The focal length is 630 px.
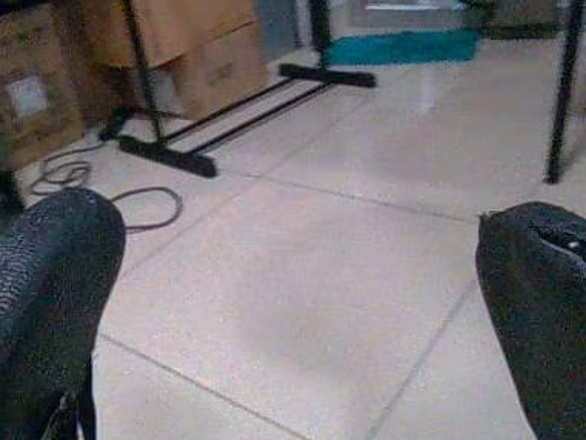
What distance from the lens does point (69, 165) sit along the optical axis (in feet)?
5.16

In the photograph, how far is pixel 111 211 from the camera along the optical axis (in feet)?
0.31

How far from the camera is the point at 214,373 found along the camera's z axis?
0.91 meters

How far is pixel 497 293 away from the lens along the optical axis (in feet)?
0.33

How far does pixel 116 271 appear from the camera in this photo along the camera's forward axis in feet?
0.33

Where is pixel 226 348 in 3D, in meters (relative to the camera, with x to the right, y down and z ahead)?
(-0.098, 0.189, 0.945)

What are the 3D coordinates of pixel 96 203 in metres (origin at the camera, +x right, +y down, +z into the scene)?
(-0.029, -0.002, 0.092)

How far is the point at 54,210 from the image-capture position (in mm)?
85

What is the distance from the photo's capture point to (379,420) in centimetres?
81.5

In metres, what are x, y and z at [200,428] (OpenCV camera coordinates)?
(-0.120, 0.269, 0.829)

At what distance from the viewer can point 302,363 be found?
0.91 meters

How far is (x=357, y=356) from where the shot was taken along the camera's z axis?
90.6cm
